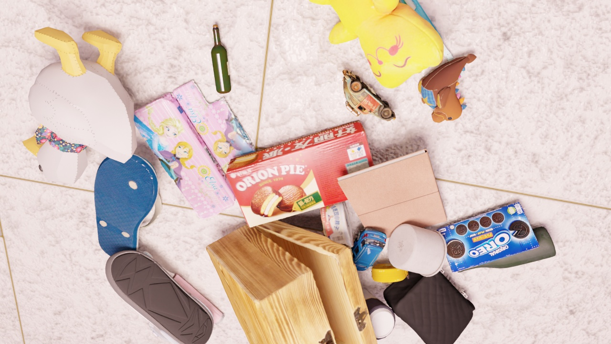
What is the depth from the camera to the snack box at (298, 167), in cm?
74.0
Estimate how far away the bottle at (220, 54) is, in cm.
69.2
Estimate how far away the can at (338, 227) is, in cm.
77.7
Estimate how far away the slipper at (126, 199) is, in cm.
81.4
